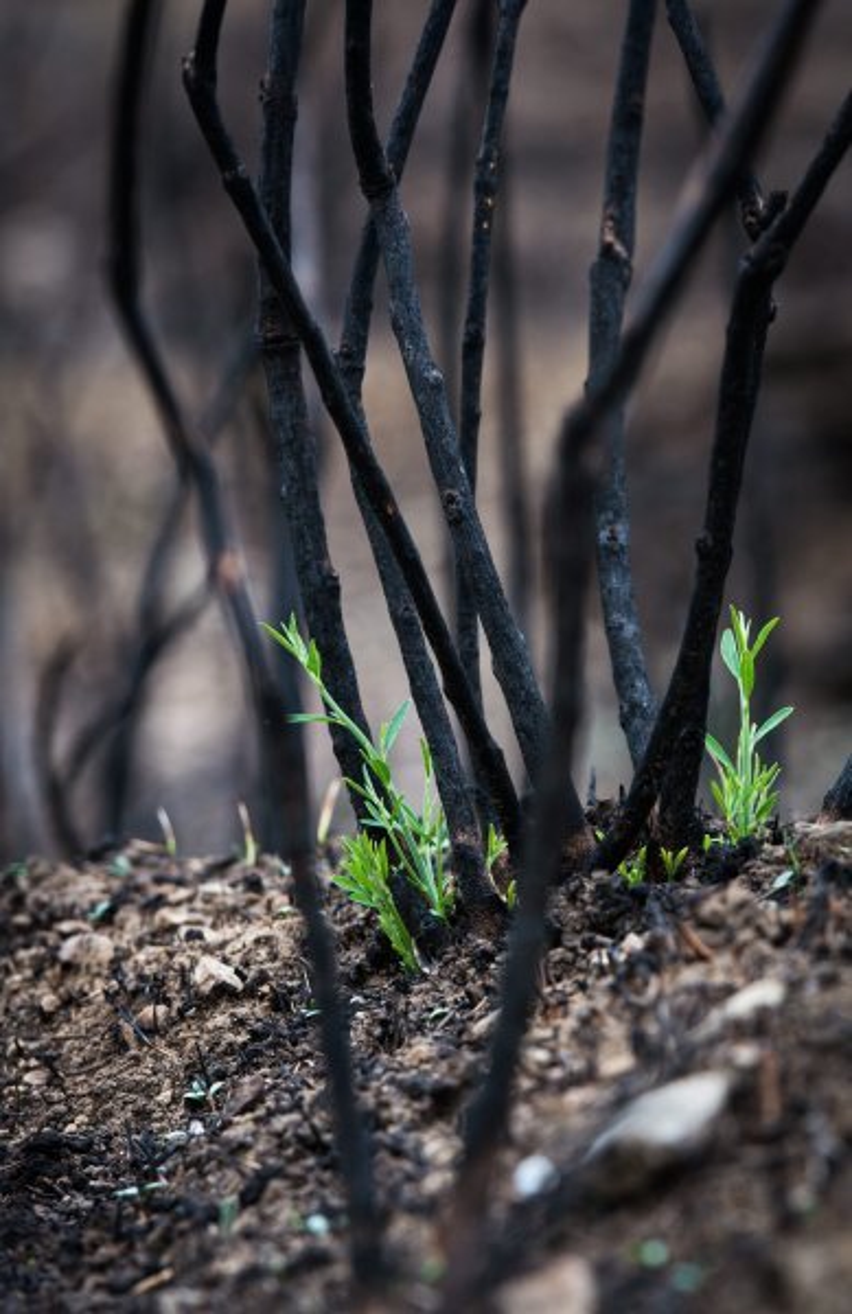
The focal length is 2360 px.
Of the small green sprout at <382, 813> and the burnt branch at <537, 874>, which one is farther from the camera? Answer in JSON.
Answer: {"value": "small green sprout"}
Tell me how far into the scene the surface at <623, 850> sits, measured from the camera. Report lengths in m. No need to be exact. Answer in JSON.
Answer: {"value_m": 0.86}
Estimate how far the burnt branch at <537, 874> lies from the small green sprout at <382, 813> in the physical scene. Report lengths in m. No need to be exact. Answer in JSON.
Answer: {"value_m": 0.23}
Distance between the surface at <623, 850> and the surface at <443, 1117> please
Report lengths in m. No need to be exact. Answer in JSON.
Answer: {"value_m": 0.14}
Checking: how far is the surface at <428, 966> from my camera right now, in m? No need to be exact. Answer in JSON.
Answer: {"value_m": 0.89}
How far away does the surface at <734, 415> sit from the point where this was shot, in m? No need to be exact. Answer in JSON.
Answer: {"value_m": 0.77}
